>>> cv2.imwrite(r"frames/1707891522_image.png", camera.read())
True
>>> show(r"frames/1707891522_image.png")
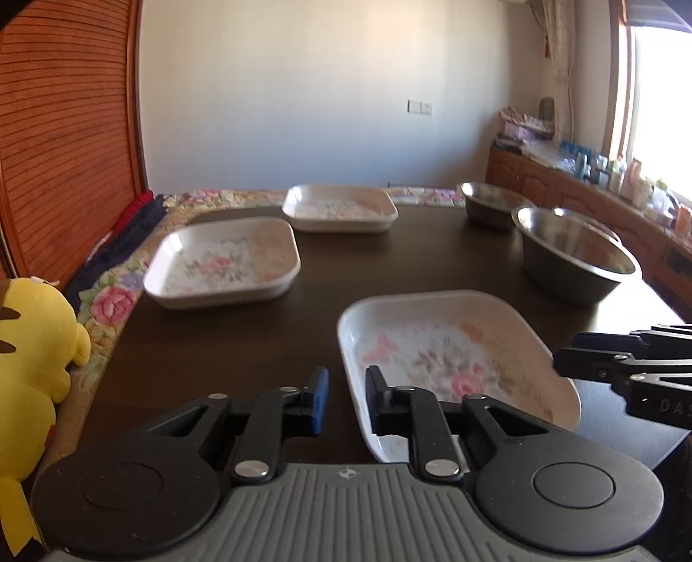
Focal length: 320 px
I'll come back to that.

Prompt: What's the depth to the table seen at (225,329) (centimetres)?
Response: Roughly 23.7 cm.

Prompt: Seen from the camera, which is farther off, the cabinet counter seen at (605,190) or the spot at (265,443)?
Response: The cabinet counter seen at (605,190).

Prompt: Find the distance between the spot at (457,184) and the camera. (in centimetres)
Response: Roughly 218.5 cm.

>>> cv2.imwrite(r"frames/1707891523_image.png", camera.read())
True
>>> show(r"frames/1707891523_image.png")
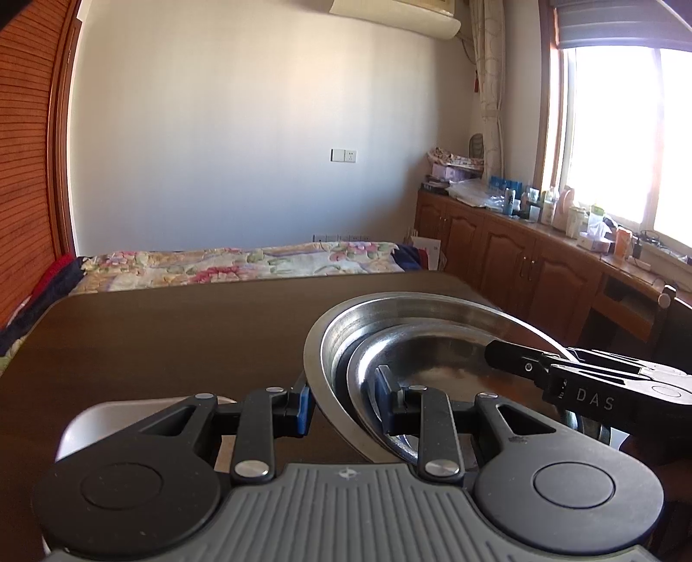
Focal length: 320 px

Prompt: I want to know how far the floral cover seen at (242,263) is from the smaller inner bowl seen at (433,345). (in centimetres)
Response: Roughly 116.2 cm.

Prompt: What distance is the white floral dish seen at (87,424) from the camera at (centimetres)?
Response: Roughly 15.6 cm.

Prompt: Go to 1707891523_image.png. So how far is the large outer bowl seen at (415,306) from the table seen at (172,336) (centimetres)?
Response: Roughly 26.7 cm.

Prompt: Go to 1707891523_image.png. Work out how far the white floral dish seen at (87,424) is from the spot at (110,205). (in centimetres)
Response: Roughly 216.2 cm.

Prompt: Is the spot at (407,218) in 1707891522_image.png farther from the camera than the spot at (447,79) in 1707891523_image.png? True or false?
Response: False.

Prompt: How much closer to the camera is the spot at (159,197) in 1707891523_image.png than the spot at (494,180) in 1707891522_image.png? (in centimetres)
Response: 32.5 cm.

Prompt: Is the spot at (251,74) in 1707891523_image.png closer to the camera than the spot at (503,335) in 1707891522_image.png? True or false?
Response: False.

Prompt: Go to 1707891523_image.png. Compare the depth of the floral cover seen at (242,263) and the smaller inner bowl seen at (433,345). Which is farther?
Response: The floral cover.

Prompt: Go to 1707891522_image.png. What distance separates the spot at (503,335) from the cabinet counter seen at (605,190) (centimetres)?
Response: Roughly 170.7 cm.

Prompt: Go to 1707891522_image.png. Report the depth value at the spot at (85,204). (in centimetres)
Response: Roughly 66.7 cm.

